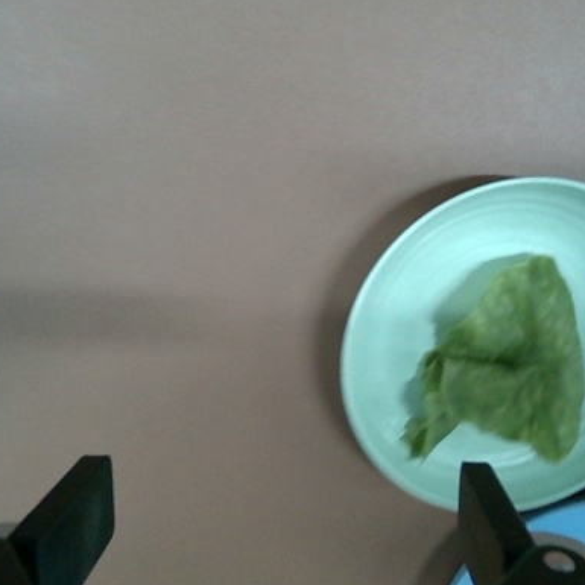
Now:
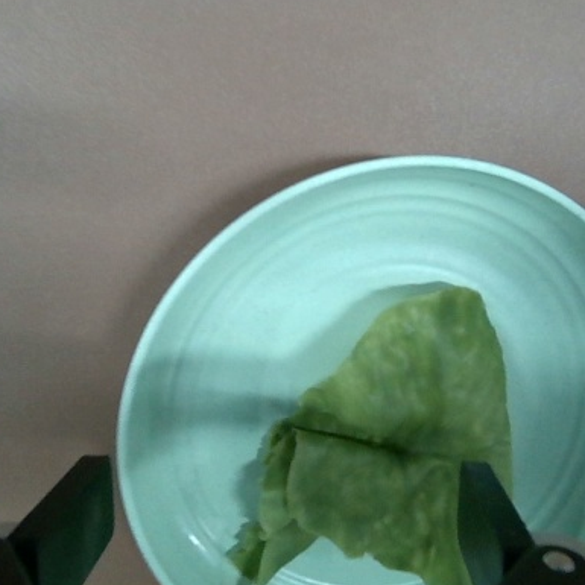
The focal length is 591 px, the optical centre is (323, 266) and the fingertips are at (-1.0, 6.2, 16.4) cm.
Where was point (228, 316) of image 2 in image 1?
[395, 287]
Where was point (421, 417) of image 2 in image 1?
[522, 340]
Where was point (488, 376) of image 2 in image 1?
[563, 310]
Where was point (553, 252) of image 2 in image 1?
out of view
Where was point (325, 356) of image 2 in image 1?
[458, 306]
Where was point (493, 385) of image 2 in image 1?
[567, 315]
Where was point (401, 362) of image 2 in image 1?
[508, 306]
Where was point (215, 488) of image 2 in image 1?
[390, 397]
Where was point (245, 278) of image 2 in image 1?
[404, 263]
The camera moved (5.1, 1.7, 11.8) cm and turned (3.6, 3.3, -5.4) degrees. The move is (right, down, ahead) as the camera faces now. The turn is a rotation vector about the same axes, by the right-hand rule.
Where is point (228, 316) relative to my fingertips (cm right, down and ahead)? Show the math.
In image 1: (395, 287)
Lens distortion: small
Corrected for the turn = (395, 287) rotated by (-3.6, -3.3, 5.4) degrees = (357, 329)
Disparity in x = 357 − 228 = 129 px
Pixels from centre = 357 − 323 = 34 px
Depth = (focal length × move right − pixels from centre × move ahead) ÷ disparity = (591 × 5.1 − 34 × 11.8) ÷ 129 = (3014.1 − 401.2) ÷ 129 = 2612.9 ÷ 129 = 20.3 cm
Right of the camera = (x − centre x) × depth ÷ focal length = (228 − 323) × 20.3 ÷ 591 = -3.3 cm
Down from the camera = (y − centre y) × depth ÷ focal length = (316 − 266) × 20.3 ÷ 591 = 1.7 cm
From the fingertips = (right, down, depth) − fingertips = (-3.3, 1.7, 20.3) − (-1.0, 6.2, 16.4) = (-2.3, -4.5, 3.9) cm
Between the fingers? no
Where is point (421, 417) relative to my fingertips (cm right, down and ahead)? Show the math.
In image 1: (522, 340)
Lens distortion: small
Corrected for the turn = (522, 340) rotated by (-3.6, -3.3, 5.4) degrees = (477, 393)
Disparity in x = 477 − 421 = 56 px
Pixels from centre = 477 − 323 = 154 px
Depth = (focal length × move right − pixels from centre × move ahead) ÷ disparity = (591 × 5.1 − 154 × 11.8) ÷ 56 = (3014.1 − 1817.2) ÷ 56 = 1196.9 ÷ 56 = 21.4 cm
Right of the camera = (x − centre x) × depth ÷ focal length = (421 − 323) × 21.4 ÷ 591 = 3.5 cm
Down from the camera = (y − centre y) × depth ÷ focal length = (417 − 266) × 21.4 ÷ 591 = 5.5 cm
From the fingertips = (right, down, depth) − fingertips = (3.5, 5.5, 21.4) − (-1.0, 6.2, 16.4) = (4.5, -0.7, 5.0) cm
Between the fingers? no
